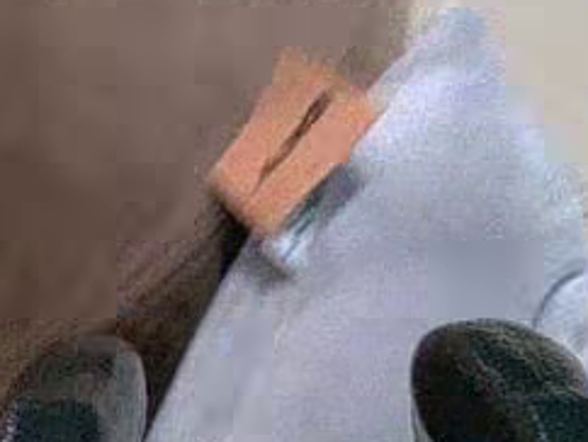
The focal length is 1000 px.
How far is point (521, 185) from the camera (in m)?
0.278
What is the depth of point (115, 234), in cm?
27.2
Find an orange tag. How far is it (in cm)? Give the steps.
Location: (292, 144)
Edge pixels: (238, 219), (339, 73)
Size in the image = √((339 - 238)² + (219 - 73)²) = 178 px
Actual size ≈ 4.8 cm
Distance = focal length × actual size / size in the image = 1000 × 4.8 / 178 = 27.0 cm
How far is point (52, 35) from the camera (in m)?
0.293
